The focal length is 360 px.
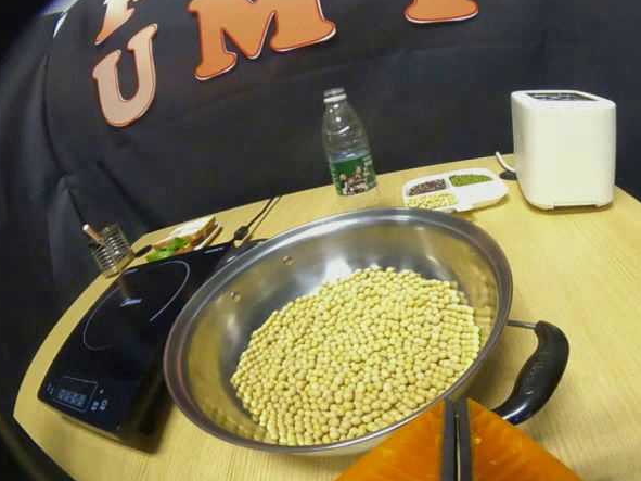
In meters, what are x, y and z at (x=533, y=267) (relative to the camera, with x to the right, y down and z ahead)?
(0.198, 0.029, 0.279)

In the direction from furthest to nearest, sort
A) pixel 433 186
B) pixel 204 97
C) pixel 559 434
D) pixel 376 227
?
1. pixel 204 97
2. pixel 433 186
3. pixel 376 227
4. pixel 559 434

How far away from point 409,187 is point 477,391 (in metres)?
0.415

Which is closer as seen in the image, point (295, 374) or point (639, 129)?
point (295, 374)

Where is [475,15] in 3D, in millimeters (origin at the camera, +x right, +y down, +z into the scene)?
(267, -562, 548)

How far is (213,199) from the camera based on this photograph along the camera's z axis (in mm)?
886

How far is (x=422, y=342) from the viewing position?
229mm

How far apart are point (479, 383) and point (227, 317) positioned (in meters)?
0.232

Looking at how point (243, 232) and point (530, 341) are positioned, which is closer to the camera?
point (530, 341)

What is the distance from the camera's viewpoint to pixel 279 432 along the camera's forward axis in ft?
0.671

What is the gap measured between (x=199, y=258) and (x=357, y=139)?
0.271m

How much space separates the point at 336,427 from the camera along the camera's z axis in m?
0.192

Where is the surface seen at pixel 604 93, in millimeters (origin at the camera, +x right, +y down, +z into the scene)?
(602, -411, 528)

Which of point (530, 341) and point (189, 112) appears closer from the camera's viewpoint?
point (530, 341)

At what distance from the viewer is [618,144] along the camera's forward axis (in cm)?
56.7

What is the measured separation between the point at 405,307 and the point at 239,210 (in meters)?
0.585

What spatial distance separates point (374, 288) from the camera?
0.310m

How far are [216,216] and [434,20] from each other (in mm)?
682

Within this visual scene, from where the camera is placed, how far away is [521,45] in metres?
0.553

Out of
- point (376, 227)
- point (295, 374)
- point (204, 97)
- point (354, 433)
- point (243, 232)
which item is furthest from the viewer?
point (204, 97)

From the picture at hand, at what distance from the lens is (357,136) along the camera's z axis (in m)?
0.436

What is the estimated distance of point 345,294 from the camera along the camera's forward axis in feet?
1.041

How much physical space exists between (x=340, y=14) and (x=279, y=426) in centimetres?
79.3
